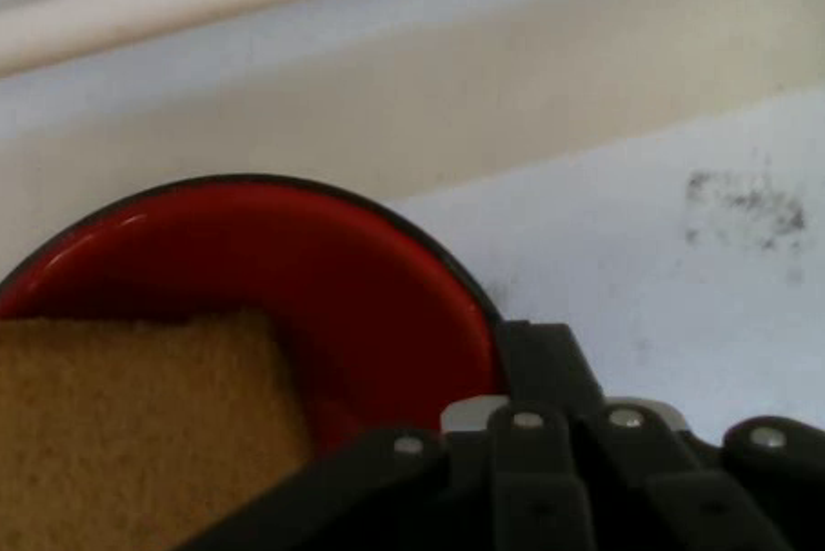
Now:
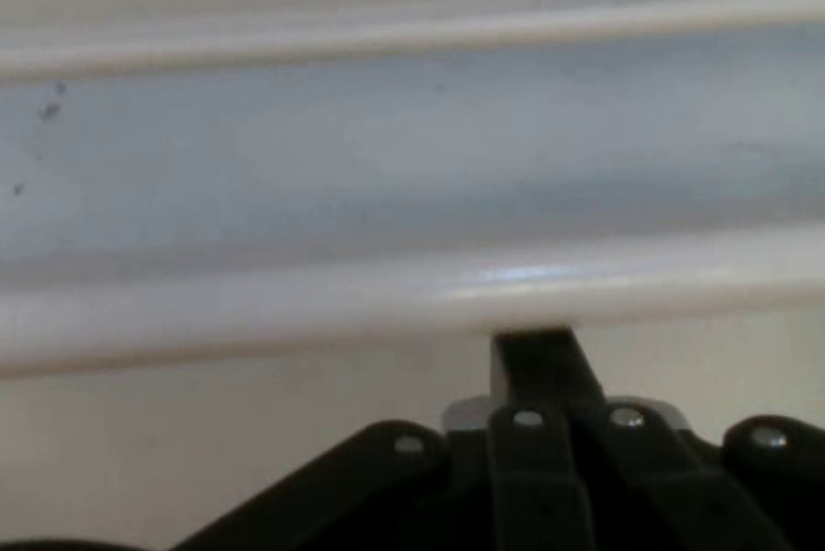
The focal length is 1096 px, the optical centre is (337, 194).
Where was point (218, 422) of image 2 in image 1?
[312, 106]
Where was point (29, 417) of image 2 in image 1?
[165, 127]
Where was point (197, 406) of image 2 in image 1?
[293, 97]
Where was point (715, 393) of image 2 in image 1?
[713, 11]
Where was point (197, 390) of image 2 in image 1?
[291, 85]
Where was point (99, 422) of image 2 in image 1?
[219, 121]
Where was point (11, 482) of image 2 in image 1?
[162, 174]
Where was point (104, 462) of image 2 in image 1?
[229, 149]
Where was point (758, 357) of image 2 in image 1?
out of view
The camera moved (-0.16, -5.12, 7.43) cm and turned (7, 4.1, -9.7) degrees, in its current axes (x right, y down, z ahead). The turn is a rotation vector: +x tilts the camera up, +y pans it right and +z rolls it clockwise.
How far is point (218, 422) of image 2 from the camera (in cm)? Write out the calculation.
In image 1: (312, 106)
Lens distortion: small
Corrected for the turn = (312, 106) rotated by (-7, -4.1, 9.7) degrees = (238, 230)
Shift in y = 230 - 422 = -192 px
Pixels from centre = 230 - 194 = 36 px
Depth = (focal length × move down - pixels from centre × move ahead) / shift = (1096 × (-5.12) - 36 × 7.43) / (-192) = (-5611.52 - 267.48) / (-192) = -5879 / (-192) = 30.6 cm
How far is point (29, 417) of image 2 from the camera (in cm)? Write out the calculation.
In image 1: (165, 127)
Lens distortion: small
Corrected for the turn = (165, 127) rotated by (-7, -4.1, 9.7) degrees = (87, 225)
Shift in y = 225 - 417 = -192 px
Pixels from centre = 225 - 194 = 31 px
Depth = (focal length × move down - pixels from centre × move ahead) / shift = (1096 × (-5.12) - 31 × 7.43) / (-192) = (-5611.52 - 230.33) / (-192) = -5841.85 / (-192) = 30.4 cm
